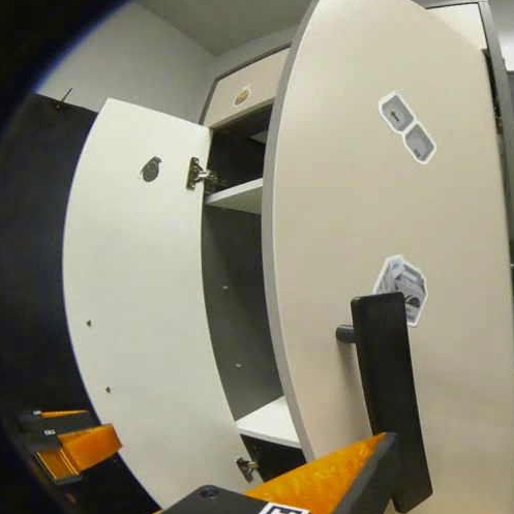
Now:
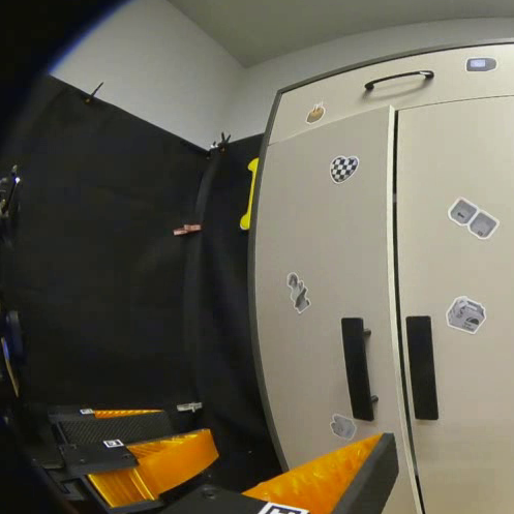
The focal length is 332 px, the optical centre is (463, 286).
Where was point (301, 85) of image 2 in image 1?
[235, 70]
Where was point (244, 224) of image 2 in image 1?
hidden
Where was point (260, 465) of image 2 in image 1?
hidden
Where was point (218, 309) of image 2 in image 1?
hidden
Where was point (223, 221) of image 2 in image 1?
hidden
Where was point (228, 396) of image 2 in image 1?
hidden
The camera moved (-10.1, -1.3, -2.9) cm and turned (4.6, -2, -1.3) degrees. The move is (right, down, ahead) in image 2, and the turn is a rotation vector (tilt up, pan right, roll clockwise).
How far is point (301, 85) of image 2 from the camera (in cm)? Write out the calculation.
Match in image 1: (235, 70)
Lens distortion: too large to triangulate
Depth by eye ≈ 45.9 cm
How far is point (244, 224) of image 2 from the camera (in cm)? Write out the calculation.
Match in image 1: hidden, so can't triangulate
Depth by eye ≈ 91.1 cm
